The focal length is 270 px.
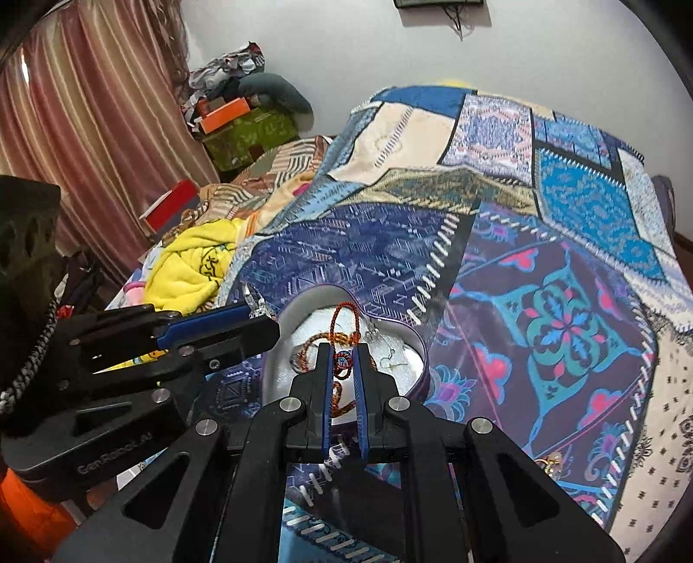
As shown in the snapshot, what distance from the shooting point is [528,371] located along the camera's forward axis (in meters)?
0.131

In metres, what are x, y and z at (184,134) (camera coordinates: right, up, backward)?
(-1.000, 0.991, -1.325)

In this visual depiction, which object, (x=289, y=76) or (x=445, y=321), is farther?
(x=289, y=76)

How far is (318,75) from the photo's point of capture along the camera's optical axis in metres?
1.178

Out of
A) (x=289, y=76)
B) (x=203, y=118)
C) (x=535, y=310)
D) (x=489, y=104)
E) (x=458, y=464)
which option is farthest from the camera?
(x=289, y=76)

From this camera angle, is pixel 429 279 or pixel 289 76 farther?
pixel 289 76

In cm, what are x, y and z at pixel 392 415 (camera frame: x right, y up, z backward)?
(1.7, -3.9, -7.3)

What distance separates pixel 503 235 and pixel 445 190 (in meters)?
0.102

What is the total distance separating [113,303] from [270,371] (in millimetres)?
963

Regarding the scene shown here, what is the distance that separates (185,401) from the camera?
0.075 metres

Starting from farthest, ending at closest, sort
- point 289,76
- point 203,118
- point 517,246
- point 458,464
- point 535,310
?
point 289,76 → point 203,118 → point 517,246 → point 535,310 → point 458,464

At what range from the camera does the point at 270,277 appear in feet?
0.814

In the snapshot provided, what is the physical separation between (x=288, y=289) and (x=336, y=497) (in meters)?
0.160

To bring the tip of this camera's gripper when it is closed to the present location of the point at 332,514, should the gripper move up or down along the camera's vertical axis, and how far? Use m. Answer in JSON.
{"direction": "down", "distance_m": 0.095}

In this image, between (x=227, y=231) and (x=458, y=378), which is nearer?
(x=458, y=378)

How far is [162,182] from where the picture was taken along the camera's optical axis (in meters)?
1.377

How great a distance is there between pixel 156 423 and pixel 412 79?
1474 mm

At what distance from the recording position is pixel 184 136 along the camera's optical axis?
1330 mm

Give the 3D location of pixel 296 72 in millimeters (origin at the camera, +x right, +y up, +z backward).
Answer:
(-245, 1277, -1210)

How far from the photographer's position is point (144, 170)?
126.4 centimetres

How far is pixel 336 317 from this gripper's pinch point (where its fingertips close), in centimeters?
4.4

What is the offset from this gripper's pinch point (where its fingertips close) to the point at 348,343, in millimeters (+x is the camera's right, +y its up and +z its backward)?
(5, 2, -33)

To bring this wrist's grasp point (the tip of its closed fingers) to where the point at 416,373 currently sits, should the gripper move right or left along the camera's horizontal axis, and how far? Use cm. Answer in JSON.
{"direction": "right", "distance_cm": 4.3}

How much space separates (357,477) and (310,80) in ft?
5.665

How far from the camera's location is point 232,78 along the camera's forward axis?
1.064 metres

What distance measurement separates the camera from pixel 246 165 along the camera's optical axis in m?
1.418

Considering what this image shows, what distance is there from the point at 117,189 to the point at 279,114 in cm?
110.3
